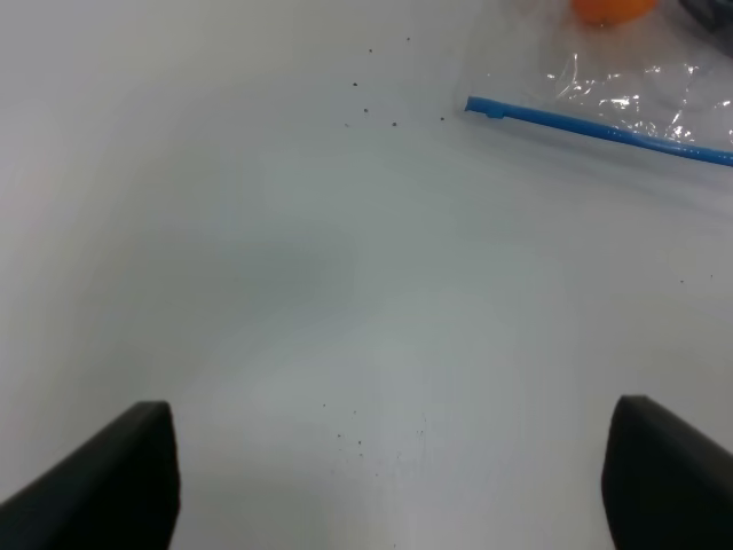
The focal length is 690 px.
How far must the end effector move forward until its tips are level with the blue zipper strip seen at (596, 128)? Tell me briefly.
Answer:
I'd say 38.2 centimetres.
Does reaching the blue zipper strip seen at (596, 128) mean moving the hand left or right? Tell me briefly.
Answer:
The blue zipper strip seen at (596, 128)? right.
